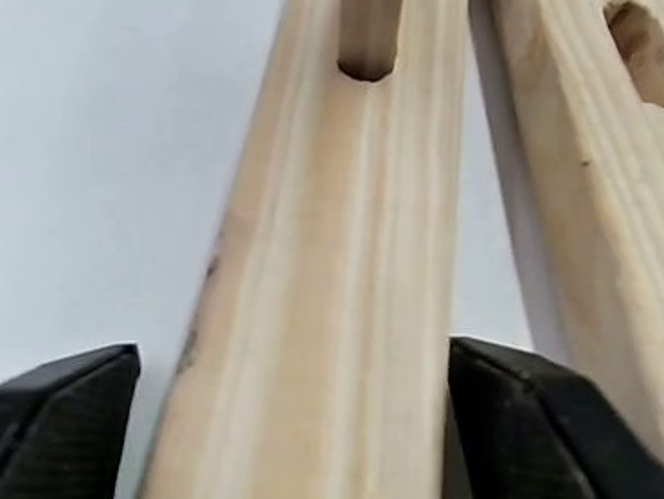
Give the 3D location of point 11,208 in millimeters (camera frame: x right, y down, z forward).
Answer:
(-70, -9, 117)

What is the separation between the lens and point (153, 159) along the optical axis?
5.00 inches

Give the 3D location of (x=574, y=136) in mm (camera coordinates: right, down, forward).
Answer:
(48, -22, 114)

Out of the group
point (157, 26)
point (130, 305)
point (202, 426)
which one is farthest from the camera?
point (157, 26)

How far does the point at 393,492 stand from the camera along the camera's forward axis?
0.074 meters

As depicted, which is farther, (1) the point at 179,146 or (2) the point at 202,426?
(1) the point at 179,146

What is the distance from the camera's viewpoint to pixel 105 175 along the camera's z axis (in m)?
0.123

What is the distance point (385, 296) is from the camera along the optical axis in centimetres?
8.8

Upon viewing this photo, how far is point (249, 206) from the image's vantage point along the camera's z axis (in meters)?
0.095

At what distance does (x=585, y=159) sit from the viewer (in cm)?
11.0

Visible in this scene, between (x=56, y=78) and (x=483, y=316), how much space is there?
11.8 centimetres

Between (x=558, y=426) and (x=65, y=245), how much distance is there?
0.325ft

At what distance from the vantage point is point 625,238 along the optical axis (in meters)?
0.100

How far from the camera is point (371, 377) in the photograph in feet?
0.265

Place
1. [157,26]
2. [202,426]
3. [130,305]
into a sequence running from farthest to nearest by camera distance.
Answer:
[157,26]
[130,305]
[202,426]

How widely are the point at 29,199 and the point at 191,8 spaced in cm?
7.1

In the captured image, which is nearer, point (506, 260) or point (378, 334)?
point (378, 334)

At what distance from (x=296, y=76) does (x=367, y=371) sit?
62mm

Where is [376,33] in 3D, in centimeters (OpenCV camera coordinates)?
(0.8, -4.0, 10.6)

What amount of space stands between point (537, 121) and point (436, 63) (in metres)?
0.027

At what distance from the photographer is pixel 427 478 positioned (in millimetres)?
75

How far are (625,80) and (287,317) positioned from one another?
9.2cm

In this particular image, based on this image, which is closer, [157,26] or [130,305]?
[130,305]
